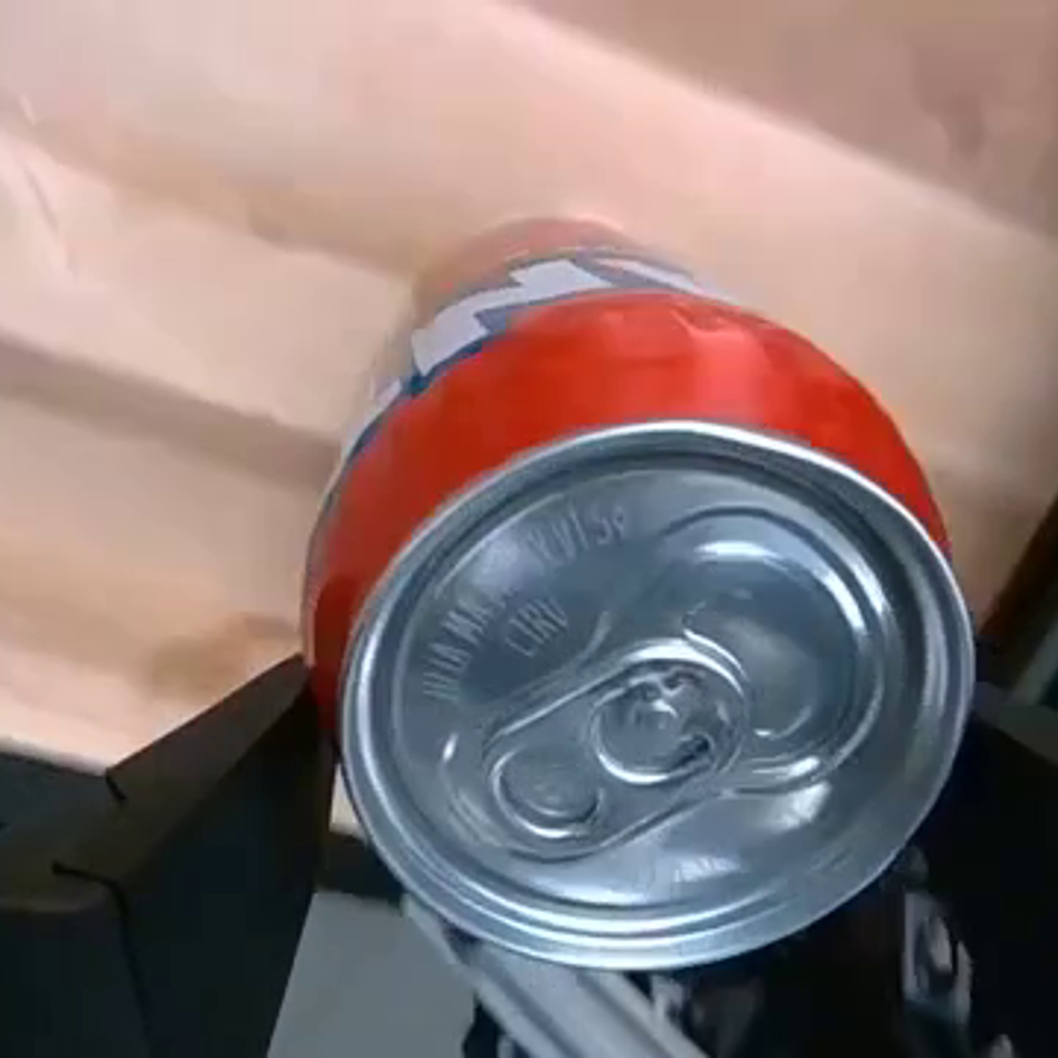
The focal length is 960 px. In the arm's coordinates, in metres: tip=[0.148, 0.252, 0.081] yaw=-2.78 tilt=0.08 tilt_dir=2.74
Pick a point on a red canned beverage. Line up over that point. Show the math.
Red canned beverage: pixel (650, 662)
Where the gripper would land: (638, 690)
Gap right in the picture ≈ -0.002 m
Gap up in the picture ≈ 0.017 m
Picture right, in the arm's axes = (cos(yaw), sin(yaw)) = (cos(-2.78), sin(-2.78)) = (-0.935, -0.354)
Picture up, in the arm's axes = (-sin(yaw), cos(yaw)) = (0.354, -0.935)
Move = gap right × picture right + gap up × picture up = -0.002 × (-0.935, -0.354) + 0.017 × (0.354, -0.935) = (0.008, -0.015) m
Target = tip + move = (0.148, 0.252) + (0.008, -0.015) = (0.156, 0.237) m
Length of the move = √(0.008² + (-0.015)²) = 0.017 m
Lined up before moving (within 0.02 m)? 0.017 < 0.02, so yes
